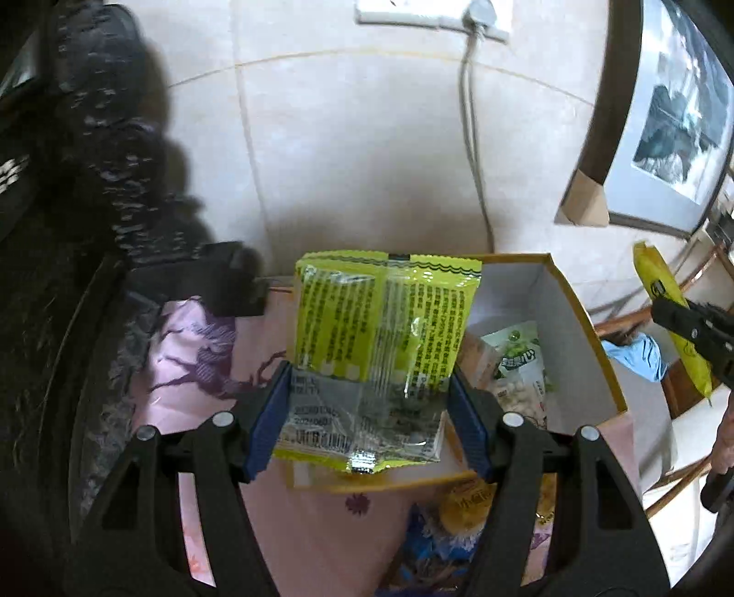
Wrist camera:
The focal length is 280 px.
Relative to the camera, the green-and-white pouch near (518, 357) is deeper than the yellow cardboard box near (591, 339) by 8 centimetres.
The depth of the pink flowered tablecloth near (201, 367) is 34 centimetres.
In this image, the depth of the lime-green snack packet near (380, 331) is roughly 10 centimetres.
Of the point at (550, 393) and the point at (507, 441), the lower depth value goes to the point at (507, 441).
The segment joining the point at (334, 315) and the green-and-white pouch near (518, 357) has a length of 32 centimetres.
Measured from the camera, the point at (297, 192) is 33 centimetres away.
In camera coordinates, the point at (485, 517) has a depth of 20 centimetres.
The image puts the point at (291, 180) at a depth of 32 centimetres.
